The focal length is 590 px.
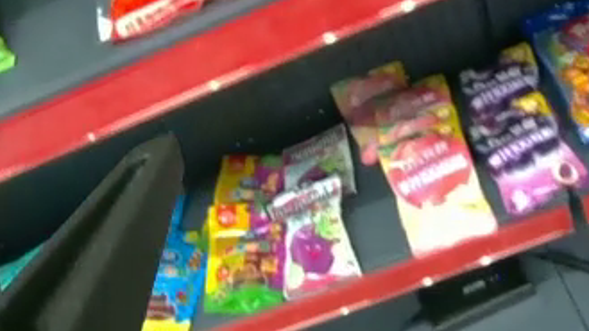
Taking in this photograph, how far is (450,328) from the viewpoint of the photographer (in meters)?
1.02

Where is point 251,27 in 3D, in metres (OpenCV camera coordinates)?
(-0.029, -0.097, 0.432)

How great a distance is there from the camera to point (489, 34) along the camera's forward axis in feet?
2.77

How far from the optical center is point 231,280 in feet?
2.59

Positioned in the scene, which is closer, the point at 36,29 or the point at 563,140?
the point at 36,29

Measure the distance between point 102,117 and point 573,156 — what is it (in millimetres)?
535

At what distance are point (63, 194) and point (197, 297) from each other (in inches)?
12.25

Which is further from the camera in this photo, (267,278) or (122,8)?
(267,278)

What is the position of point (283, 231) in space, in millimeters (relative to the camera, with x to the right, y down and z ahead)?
(-12, 92, 817)

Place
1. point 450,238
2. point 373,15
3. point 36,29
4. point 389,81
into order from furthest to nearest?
point 389,81 > point 450,238 > point 36,29 > point 373,15

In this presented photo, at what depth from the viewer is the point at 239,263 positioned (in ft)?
2.63

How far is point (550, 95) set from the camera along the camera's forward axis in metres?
0.77

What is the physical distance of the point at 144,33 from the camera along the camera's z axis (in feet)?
1.53

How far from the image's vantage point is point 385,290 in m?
0.75

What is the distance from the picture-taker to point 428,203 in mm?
740

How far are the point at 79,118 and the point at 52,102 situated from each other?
2.2 cm

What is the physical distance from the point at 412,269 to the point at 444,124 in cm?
19.7

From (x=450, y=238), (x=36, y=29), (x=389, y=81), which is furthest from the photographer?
(x=389, y=81)

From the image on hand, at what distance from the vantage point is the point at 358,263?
749 mm

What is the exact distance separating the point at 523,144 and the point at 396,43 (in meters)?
0.23

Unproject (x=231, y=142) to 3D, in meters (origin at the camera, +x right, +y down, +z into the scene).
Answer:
(-0.093, -0.034, 0.938)

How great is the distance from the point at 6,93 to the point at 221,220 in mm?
396

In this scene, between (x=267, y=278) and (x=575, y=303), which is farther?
(x=575, y=303)
